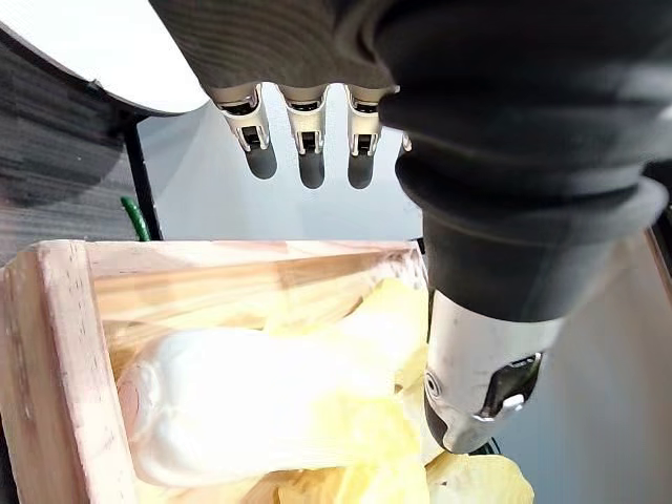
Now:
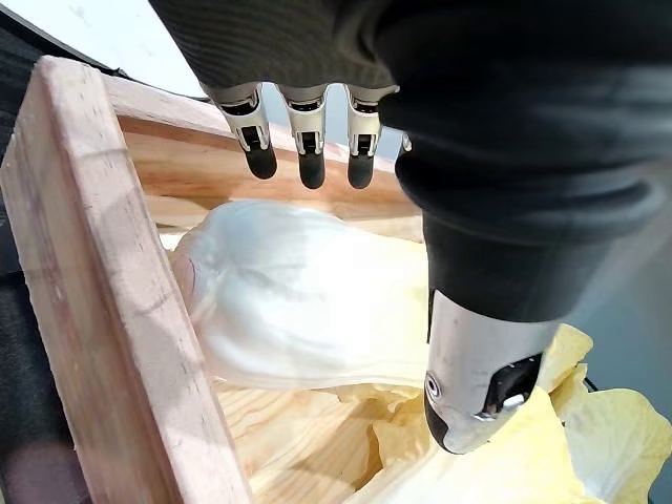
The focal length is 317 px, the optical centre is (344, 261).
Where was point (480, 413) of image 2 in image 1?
on the gripper
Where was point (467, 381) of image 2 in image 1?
on the gripper
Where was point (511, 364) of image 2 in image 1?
on the gripper
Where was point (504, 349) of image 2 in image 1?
on the gripper
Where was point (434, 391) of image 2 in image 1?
on the gripper
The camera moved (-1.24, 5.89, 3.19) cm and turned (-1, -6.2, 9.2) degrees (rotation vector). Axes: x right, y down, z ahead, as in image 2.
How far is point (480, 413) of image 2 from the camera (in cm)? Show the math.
Match in image 1: it moves with the camera, so can't triangulate
Depth ≈ 8.8 cm
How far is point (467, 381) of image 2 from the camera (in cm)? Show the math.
Match in image 1: it moves with the camera, so can't triangulate
Depth ≈ 8.4 cm
